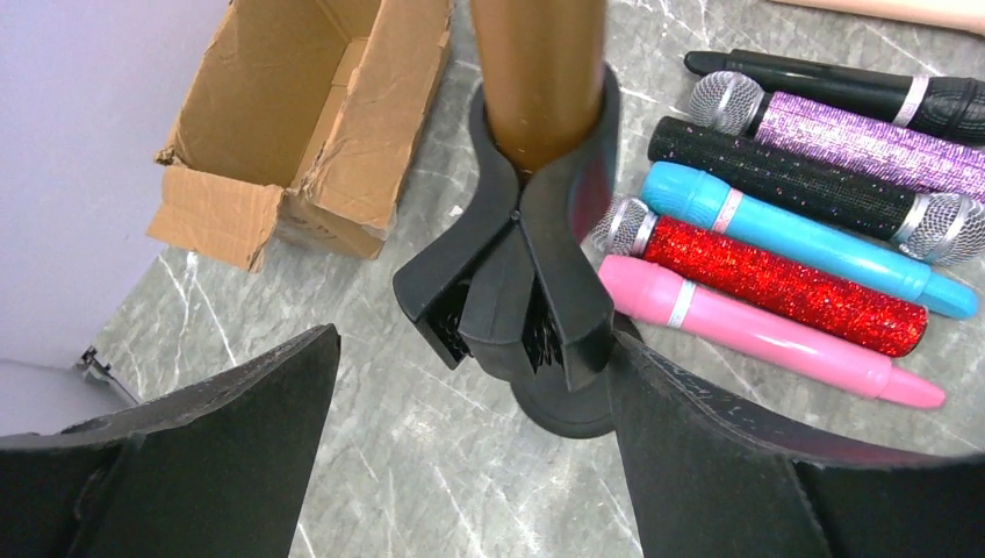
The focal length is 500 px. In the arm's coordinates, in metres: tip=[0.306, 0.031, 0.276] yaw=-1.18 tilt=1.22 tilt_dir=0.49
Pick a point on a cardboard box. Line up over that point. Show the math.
Cardboard box: pixel (285, 156)
Where the gripper would land: (573, 407)
Offset right in the picture: about -0.277 m
Offset up in the picture: about 0.247 m
Picture right, in the arm's axes = (cos(yaw), sin(yaw)) = (cos(-1.18), sin(-1.18)) = (0.381, -0.925)
Picture up, in the arm's axes = (-sin(yaw), cos(yaw)) = (0.925, 0.381)
Move = offset right * picture right + offset up * picture up = -0.277 * (0.381, -0.925) + 0.247 * (0.925, 0.381) = (0.123, 0.350) m
Goal = tip + move = (0.306, 0.031) + (0.123, 0.350) = (0.429, 0.381) m
Distance to move = sqrt(0.123^2 + 0.350^2) = 0.371 m
Lined up before the move (within 0.02 m)? 0.371 >= 0.02, so no
